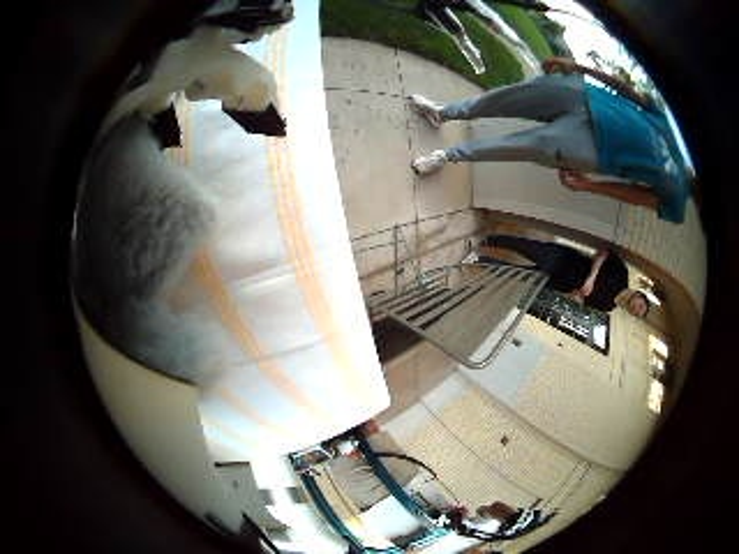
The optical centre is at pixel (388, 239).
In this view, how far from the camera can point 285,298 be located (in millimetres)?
110

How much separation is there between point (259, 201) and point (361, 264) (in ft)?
3.012

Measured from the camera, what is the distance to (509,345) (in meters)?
2.723

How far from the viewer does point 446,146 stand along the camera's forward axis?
3.536ft

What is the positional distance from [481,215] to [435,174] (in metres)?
0.761

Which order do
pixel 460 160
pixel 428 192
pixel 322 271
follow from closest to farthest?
pixel 322 271, pixel 460 160, pixel 428 192

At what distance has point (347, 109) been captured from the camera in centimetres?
68.8

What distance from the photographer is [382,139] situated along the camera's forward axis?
83.3 centimetres

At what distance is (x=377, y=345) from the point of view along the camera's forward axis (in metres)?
0.618

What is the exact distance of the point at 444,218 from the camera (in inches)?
49.39

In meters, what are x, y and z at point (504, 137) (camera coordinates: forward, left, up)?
(0.595, -0.545, 0.543)

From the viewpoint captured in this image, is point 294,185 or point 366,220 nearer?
point 294,185

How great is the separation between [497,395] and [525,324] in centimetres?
181.5

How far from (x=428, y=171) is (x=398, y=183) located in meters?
0.220

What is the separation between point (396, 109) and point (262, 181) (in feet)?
3.554

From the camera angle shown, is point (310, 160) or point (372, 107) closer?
point (310, 160)

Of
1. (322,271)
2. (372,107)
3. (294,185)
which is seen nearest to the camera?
(294,185)

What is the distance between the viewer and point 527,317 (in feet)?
10.348

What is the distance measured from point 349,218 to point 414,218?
1.432 ft

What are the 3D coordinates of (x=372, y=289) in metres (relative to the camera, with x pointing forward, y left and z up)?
(1.086, 0.084, -0.218)

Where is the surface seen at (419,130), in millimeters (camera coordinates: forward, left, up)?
(927, -206, 782)

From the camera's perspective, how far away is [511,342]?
275.2cm

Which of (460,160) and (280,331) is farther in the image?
(460,160)
